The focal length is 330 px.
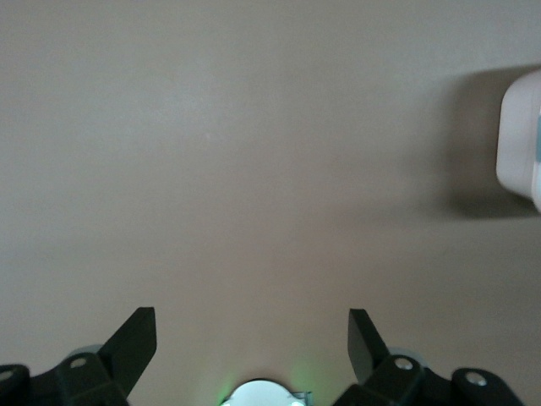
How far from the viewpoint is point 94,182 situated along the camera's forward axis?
0.61 m

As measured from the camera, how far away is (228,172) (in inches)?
23.19

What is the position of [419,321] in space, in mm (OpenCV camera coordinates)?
(284, 223, 630)

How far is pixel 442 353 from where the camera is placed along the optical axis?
0.64 metres

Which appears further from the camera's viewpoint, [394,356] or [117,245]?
[117,245]

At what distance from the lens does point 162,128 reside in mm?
576

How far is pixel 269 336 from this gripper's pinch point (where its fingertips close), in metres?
0.54

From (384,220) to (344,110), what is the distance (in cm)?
20.7

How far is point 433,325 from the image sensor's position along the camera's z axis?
630 millimetres

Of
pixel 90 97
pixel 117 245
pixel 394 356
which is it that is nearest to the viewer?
pixel 394 356

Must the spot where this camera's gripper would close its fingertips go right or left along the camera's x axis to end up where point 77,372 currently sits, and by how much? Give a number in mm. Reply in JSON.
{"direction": "left", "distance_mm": 50}

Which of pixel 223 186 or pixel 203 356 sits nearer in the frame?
pixel 223 186

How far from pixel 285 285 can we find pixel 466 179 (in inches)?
14.79

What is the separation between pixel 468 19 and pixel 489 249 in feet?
1.28

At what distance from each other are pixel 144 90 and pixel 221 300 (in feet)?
1.37

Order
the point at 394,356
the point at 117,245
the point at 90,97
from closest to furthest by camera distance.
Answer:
the point at 394,356, the point at 90,97, the point at 117,245

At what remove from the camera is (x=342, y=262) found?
2.019 ft

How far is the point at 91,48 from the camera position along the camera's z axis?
0.55 m

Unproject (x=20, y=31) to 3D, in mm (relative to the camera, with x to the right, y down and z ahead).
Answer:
(-431, -299, 557)

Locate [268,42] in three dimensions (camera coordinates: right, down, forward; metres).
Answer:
(-0.008, -0.268, 0.533)

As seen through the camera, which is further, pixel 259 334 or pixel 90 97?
pixel 259 334

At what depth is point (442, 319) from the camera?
62.6 cm

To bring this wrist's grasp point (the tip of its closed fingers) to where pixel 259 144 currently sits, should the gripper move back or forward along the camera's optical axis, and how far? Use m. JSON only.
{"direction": "forward", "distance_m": 0.408}

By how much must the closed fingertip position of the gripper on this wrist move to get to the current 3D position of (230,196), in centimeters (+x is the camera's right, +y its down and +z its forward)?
(-6.8, -8.1, 43.6)

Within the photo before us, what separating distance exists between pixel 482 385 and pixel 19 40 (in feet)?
2.49

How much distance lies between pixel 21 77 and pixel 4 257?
14.09 inches

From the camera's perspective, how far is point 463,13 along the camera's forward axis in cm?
50.4
